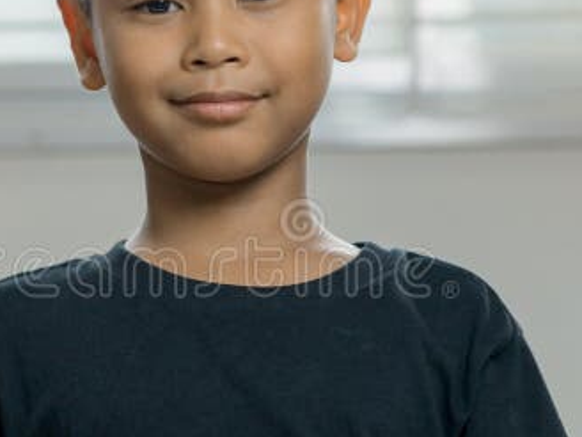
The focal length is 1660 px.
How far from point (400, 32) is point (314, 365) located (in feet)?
3.69

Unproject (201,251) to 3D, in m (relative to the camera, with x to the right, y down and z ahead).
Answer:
(-0.06, 0.02, 1.10)

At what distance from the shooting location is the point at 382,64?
2.10 meters

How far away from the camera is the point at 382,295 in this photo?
3.55 feet

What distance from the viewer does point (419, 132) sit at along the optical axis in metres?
2.07

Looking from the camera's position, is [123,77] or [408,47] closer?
[123,77]

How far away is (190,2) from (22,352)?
25 cm

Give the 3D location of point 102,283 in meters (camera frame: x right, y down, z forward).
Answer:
(-0.12, 0.04, 1.09)

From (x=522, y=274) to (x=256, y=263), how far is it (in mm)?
1031

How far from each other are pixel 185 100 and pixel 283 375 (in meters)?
0.18

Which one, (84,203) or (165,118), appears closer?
(165,118)

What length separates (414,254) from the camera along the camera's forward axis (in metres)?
1.14

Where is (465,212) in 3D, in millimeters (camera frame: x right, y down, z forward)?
(216, -8, 2080)

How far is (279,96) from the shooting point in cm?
105

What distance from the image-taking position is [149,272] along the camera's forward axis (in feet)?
3.55

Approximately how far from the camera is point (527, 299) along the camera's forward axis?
2084 millimetres

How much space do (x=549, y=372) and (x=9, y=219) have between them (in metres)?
0.70

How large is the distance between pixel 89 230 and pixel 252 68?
106cm

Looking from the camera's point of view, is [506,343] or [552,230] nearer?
[506,343]

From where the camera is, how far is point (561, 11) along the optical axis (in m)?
2.10

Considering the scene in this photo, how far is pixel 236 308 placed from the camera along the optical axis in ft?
3.47
